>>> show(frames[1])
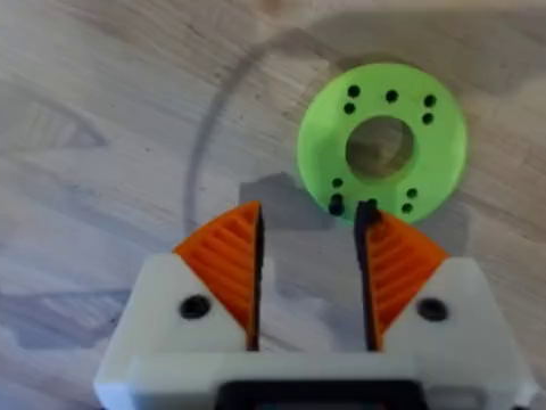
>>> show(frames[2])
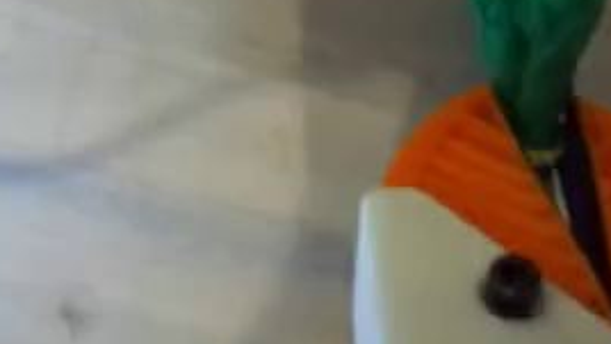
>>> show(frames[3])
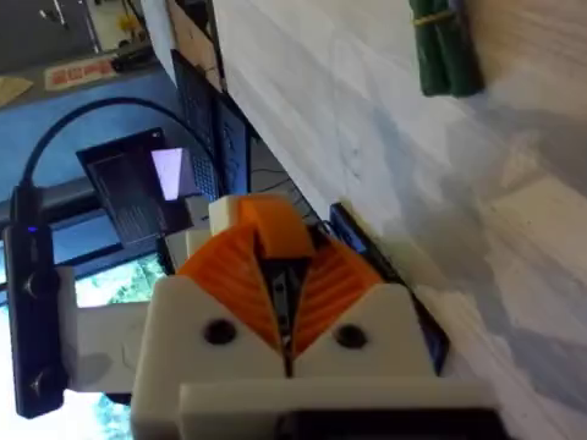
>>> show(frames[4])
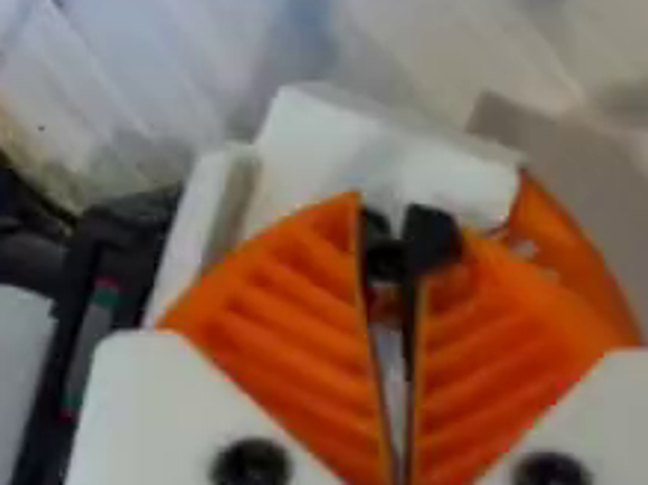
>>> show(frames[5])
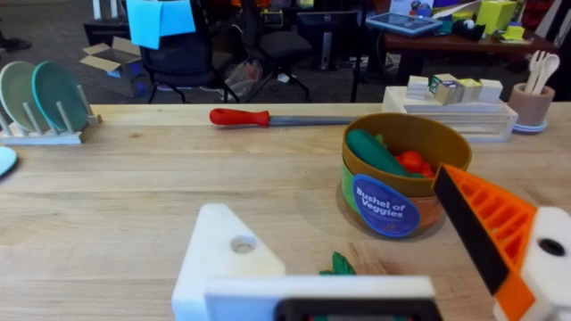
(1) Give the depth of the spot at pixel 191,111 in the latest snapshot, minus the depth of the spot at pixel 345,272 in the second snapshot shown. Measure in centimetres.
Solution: 37.5 centimetres
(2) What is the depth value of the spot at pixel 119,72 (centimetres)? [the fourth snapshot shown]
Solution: 43.0 centimetres
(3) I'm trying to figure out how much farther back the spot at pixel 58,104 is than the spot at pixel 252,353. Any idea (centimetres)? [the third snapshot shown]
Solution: 274.2 centimetres
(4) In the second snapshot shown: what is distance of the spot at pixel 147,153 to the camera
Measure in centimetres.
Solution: 23.6 centimetres
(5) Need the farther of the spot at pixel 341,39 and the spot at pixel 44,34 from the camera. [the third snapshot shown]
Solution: the spot at pixel 44,34
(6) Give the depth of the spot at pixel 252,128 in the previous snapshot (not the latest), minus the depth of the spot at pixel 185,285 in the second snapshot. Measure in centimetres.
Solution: 14.7 centimetres
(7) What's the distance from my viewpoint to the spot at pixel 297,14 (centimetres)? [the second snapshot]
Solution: 20.9 centimetres
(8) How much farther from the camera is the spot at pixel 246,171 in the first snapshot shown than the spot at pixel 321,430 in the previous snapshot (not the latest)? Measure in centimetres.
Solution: 9.3 centimetres
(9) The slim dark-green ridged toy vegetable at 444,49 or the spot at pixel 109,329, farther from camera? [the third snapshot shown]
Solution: the spot at pixel 109,329
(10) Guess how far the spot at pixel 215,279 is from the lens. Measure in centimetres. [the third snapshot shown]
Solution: 16.4 centimetres
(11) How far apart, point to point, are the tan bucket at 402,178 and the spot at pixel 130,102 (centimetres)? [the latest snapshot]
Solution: 283.6 centimetres
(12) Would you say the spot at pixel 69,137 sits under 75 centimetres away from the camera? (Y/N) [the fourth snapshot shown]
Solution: Y
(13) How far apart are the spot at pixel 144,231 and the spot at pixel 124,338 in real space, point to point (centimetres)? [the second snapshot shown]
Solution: 4.8 centimetres
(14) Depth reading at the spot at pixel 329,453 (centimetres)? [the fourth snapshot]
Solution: 15.0 centimetres
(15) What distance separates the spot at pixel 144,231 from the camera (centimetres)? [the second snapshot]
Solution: 25.3 centimetres
